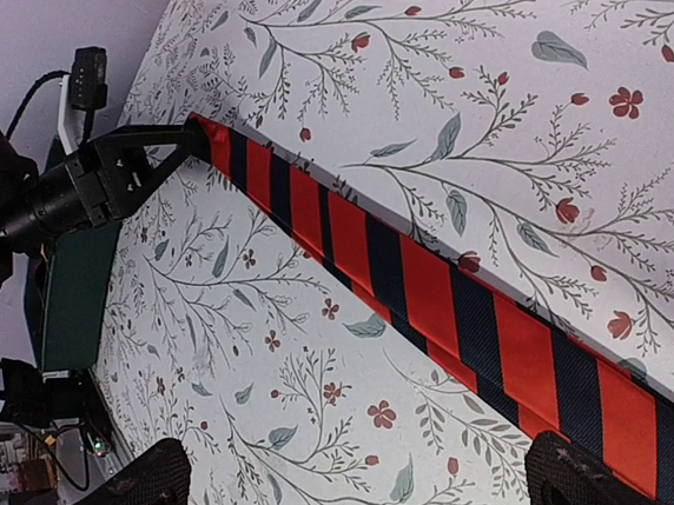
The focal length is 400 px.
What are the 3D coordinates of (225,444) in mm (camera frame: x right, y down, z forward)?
(-90, 152, 287)

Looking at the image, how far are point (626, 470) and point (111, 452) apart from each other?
573 mm

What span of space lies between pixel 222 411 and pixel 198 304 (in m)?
0.091

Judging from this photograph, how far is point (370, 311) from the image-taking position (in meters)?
0.217

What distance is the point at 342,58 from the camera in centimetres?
25.3

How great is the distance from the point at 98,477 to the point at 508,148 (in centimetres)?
68.4

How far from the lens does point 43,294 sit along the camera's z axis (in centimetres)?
50.7

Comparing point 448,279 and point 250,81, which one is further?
point 250,81

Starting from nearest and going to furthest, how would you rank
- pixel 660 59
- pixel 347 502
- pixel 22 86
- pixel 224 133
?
pixel 660 59 < pixel 347 502 < pixel 224 133 < pixel 22 86

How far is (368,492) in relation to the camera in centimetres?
20.4

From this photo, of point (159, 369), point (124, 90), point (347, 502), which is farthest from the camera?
point (124, 90)

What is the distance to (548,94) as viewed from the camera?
166 mm

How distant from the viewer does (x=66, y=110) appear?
26.1 cm

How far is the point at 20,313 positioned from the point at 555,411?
80.7cm

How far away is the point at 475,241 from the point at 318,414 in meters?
0.139

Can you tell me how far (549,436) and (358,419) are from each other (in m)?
0.146

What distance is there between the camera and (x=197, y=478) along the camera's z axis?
1.022 feet

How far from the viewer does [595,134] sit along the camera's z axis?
0.151 meters

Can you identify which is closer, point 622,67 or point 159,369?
point 622,67

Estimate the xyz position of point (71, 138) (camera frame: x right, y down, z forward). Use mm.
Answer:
(-218, -93, 272)

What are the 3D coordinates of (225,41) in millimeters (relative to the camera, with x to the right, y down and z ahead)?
(-114, -212, 357)

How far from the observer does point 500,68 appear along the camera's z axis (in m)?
0.182
